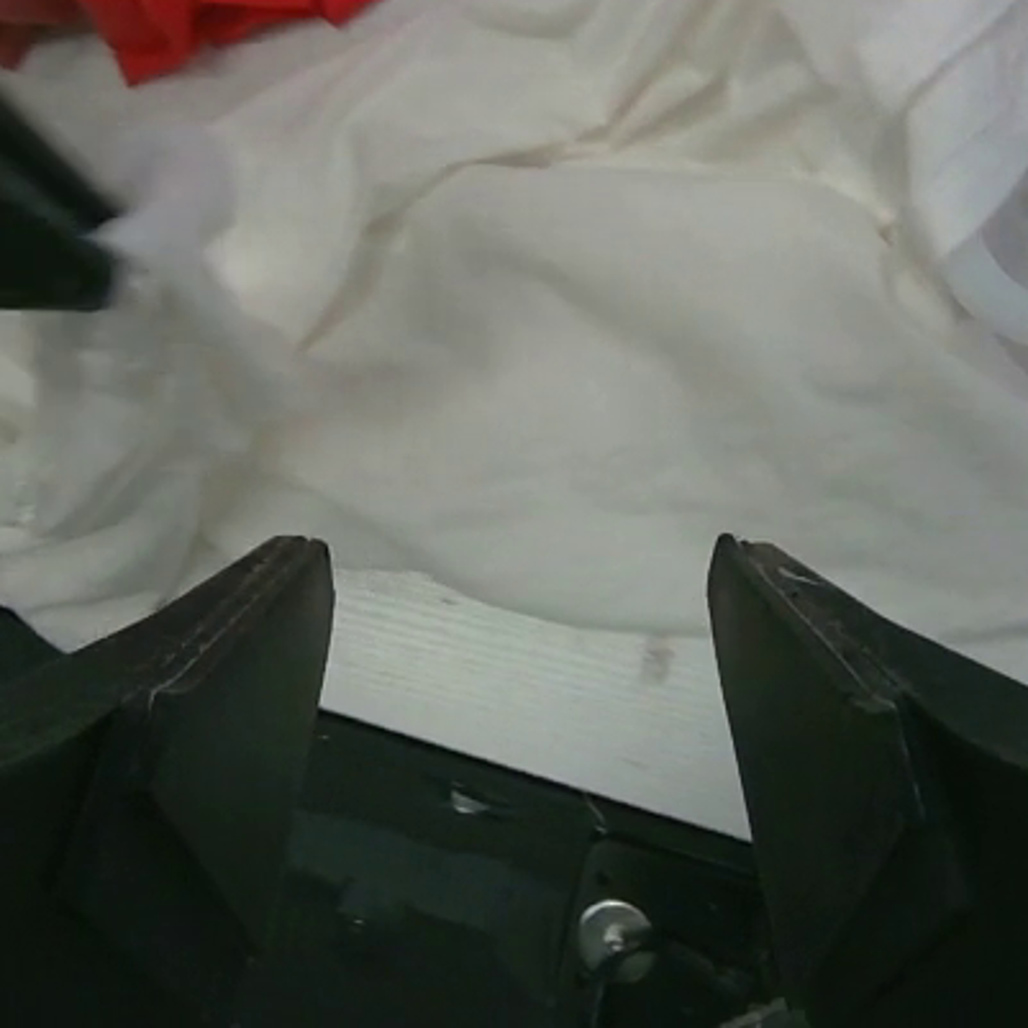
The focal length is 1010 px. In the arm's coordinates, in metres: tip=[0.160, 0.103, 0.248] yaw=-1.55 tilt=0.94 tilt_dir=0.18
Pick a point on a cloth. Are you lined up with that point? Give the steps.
Cloth: at (570, 257)
Where the gripper would land if it went straight down: (642, 494)
Gap right in the image ≈ -0.023 m
Gap up in the image ≈ 0.085 m
Image right, in the arm's axes = (cos(yaw), sin(yaw)) = (cos(-1.55), sin(-1.55)) = (0.021, -1.000)
Image up, in the arm's axes = (-sin(yaw), cos(yaw)) = (1.000, 0.021)
Move = gap right × image right + gap up × image up = -0.023 × (0.021, -1.000) + 0.085 × (1.000, 0.021) = (0.085, 0.025) m
New position = tip + move = (0.160, 0.103) + (0.085, 0.025) = (0.245, 0.128) m
Length of the move = √(0.085² + 0.025²) = 0.089 m
Lined up (within 0.02 m)? 0.089 ≥ 0.02, so no
